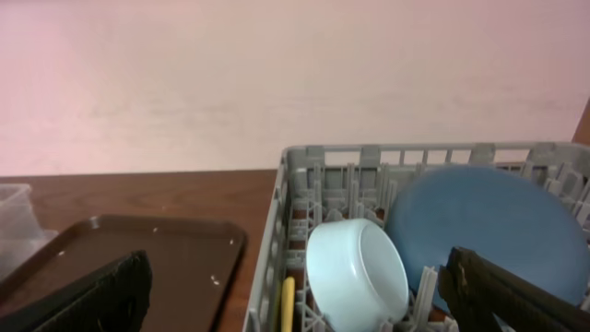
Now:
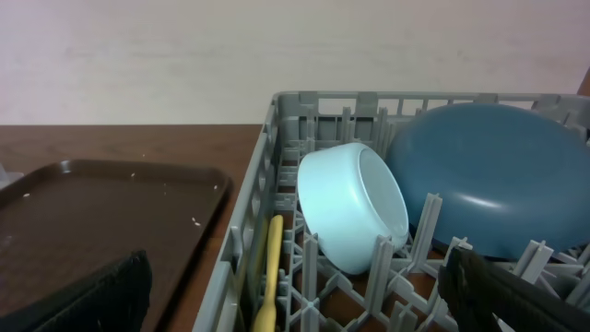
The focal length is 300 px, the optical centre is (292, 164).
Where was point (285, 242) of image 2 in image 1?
[297, 304]
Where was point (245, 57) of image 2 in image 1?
[255, 110]
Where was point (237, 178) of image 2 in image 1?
[251, 233]
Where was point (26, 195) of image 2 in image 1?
[61, 253]
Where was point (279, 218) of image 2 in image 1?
[291, 280]
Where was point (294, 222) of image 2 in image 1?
[305, 282]
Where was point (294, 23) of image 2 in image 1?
[300, 79]
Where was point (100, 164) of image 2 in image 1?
[125, 218]
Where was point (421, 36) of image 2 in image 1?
[420, 86]
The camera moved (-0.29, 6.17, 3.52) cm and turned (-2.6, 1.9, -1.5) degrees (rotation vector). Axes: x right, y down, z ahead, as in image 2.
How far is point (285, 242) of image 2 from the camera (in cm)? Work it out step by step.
Match in image 1: (297, 304)
Lens distortion: small
Without the rotation = (297, 304) rotated by (2.6, -1.9, 1.5) degrees = (284, 288)
Shift in y = 288 - 242 = 46 px
Pixels from centre = 288 - 164 = 124 px
Depth = (focal length * move down - pixels from centre * move ahead) / shift = (300 * 6.17 - 124 * 3.52) / 46 = (1851 - 436.48) / 46 = 1414.52 / 46 = 30.8 cm
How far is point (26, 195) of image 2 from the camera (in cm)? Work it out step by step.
Match in image 1: (61, 253)
Lens distortion: small
Without the rotation = (61, 253) rotated by (2.6, -1.9, 1.5) degrees = (46, 234)
Shift in y = 234 - 195 = 39 px
Pixels from centre = 234 - 164 = 70 px
Depth = (focal length * move down - pixels from centre * move ahead) / shift = (300 * 6.17 - 70 * 3.52) / 39 = (1851 - 246.4) / 39 = 1604.6 / 39 = 41.1 cm
